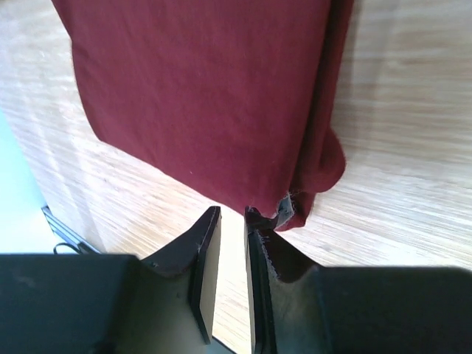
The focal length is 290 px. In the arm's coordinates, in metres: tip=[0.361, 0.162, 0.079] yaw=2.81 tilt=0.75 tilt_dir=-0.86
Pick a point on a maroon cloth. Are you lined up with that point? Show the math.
Maroon cloth: at (203, 88)
Spot straight below the gripper: (264, 187)
Error right in the image ≈ -0.046 m
Error up in the image ≈ 0.051 m
Image right, in the arm's axes = (cos(yaw), sin(yaw)) = (cos(2.81), sin(2.81)) = (-0.946, 0.326)
Image up, in the arm's axes = (-sin(yaw), cos(yaw)) = (-0.326, -0.946)
Move = error right × image right + error up × image up = -0.046 × (-0.946, 0.326) + 0.051 × (-0.326, -0.946) = (0.027, -0.063) m
Goal = tip + move = (0.361, 0.162) + (0.027, -0.063) = (0.388, 0.099) m
Length of the move = √(0.027² + (-0.063)²) = 0.069 m
Lined up (within 0.02 m)? 0.069 ≥ 0.02, so no
